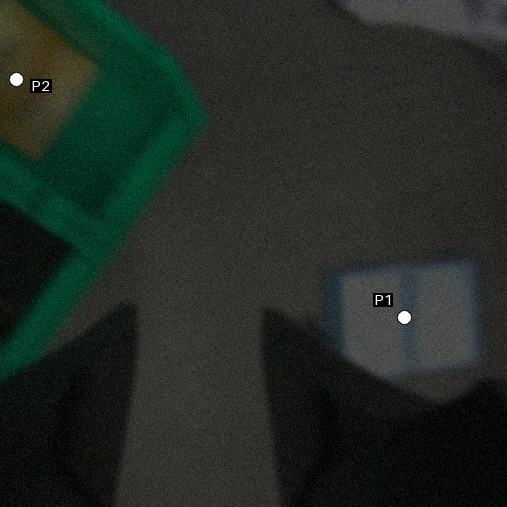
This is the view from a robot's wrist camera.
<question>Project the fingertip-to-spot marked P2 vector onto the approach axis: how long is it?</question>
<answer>0.226 m</answer>
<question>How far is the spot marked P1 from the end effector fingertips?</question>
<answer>0.317 m</answer>
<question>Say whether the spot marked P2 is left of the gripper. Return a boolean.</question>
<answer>True</answer>
